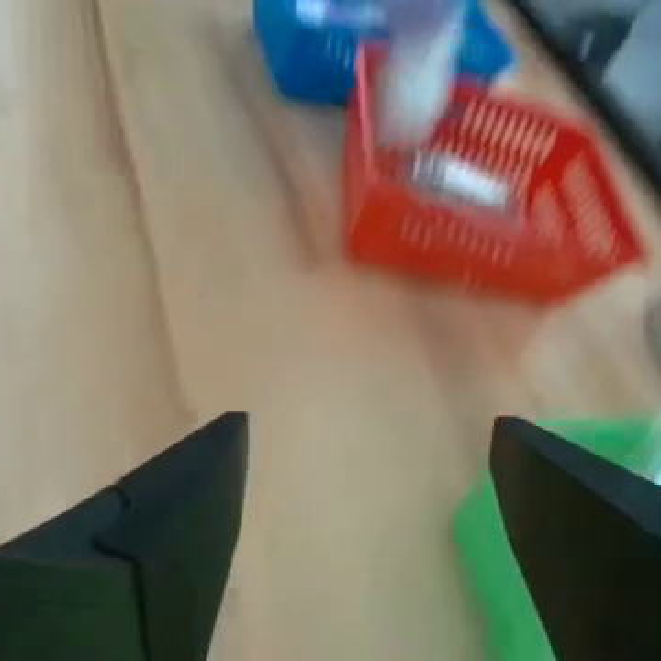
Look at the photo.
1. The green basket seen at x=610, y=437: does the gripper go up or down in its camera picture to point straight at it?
down
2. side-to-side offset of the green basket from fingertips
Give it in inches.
right: 3.6
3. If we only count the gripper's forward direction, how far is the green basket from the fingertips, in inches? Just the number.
3.6
